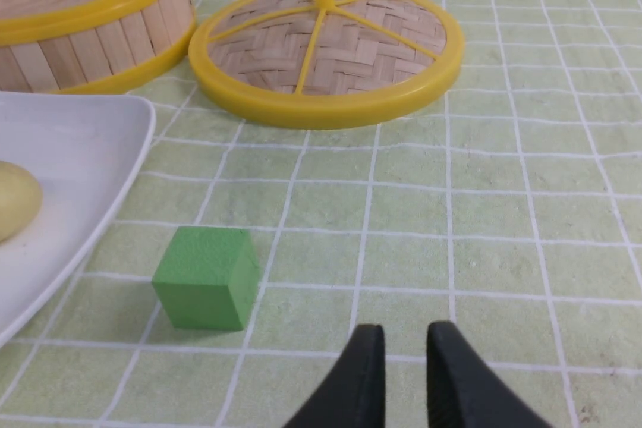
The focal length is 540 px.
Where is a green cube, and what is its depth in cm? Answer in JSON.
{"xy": [206, 277], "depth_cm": 23.8}
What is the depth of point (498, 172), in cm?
34.4
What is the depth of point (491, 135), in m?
0.374
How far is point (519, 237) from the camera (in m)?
0.304
